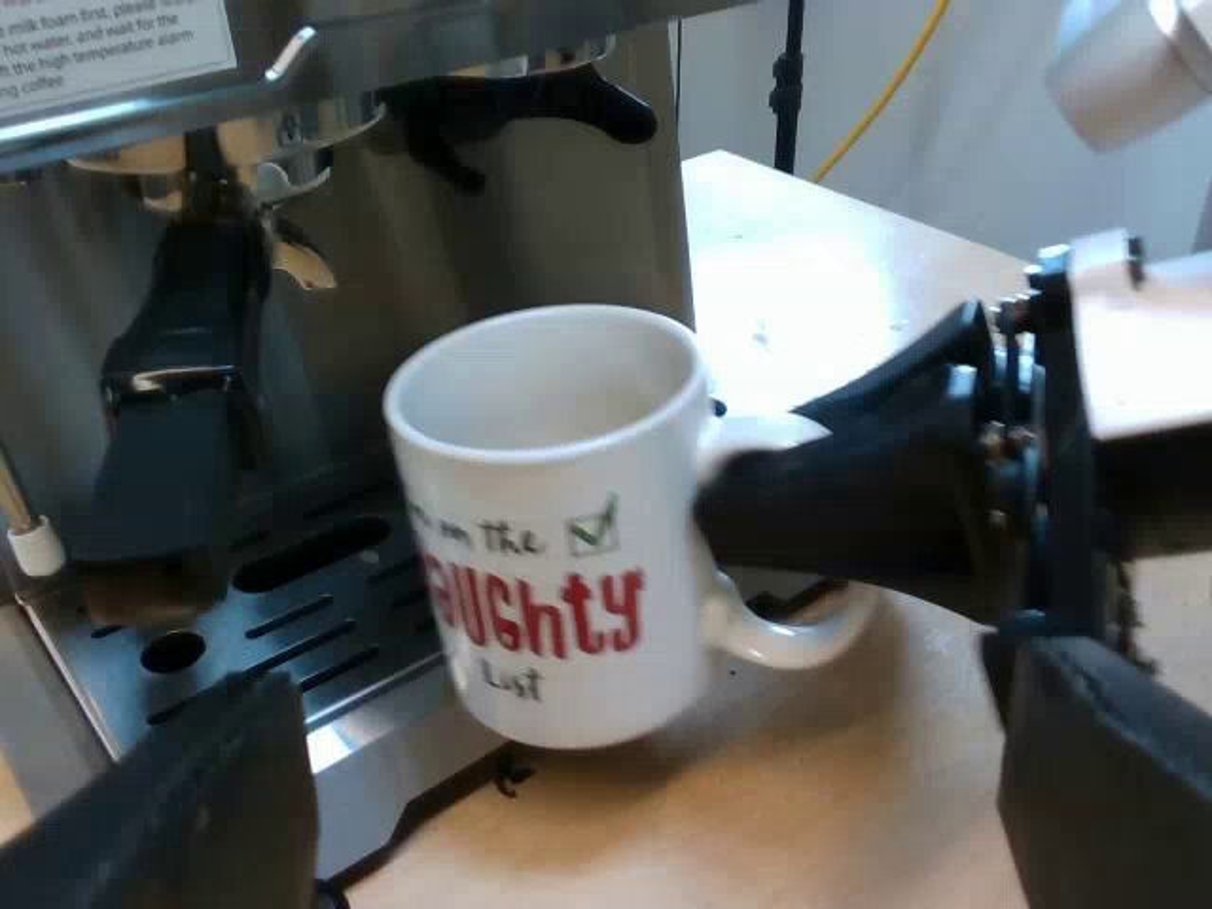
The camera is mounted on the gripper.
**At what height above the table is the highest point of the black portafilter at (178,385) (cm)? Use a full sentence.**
Measured up from the table, the highest point of the black portafilter at (178,385) is at 19.7 centimeters.

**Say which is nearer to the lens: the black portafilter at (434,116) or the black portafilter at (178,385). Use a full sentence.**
Between the black portafilter at (434,116) and the black portafilter at (178,385), the one more in the foreground is the black portafilter at (178,385).

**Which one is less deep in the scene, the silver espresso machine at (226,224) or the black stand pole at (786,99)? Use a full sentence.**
From the camera's viewpoint, the closer of the silver espresso machine at (226,224) and the black stand pole at (786,99) is the silver espresso machine.

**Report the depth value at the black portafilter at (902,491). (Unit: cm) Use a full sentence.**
From the lens, the black portafilter at (902,491) is about 24.3 centimeters away.

